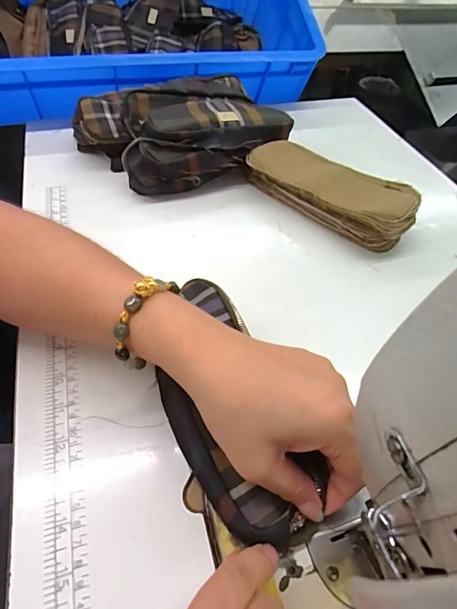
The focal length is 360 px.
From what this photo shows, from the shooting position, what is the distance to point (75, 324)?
24.9 cm

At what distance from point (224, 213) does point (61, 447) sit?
0.286 meters

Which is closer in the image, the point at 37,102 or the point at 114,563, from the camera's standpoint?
the point at 114,563

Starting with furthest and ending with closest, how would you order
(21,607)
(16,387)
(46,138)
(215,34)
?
(215,34) > (46,138) > (16,387) > (21,607)

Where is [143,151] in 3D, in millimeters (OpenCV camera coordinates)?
(-94, -170, 405)

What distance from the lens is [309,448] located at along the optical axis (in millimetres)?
204

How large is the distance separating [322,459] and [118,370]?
6.42 inches

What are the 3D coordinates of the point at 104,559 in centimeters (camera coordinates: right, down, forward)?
(-7.2, 14.8, 21.1)

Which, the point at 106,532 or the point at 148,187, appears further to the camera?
the point at 148,187

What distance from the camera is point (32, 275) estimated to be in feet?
0.785

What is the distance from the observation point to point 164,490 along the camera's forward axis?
0.773 ft

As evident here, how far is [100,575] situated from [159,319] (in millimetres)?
149

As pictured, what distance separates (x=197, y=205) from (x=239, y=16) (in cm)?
57.5

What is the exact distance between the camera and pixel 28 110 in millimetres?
520

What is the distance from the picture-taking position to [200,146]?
40.8 centimetres

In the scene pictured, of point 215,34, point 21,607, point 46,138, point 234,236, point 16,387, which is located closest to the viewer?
point 21,607

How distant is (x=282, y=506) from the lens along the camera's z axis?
21.8cm

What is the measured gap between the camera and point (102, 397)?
0.892ft

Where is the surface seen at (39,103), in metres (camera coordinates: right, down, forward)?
(-0.265, -0.281, 0.511)

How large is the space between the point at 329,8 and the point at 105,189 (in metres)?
0.818

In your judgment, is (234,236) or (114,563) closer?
(114,563)

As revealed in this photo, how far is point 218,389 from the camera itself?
19.9cm

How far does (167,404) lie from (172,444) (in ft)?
0.094
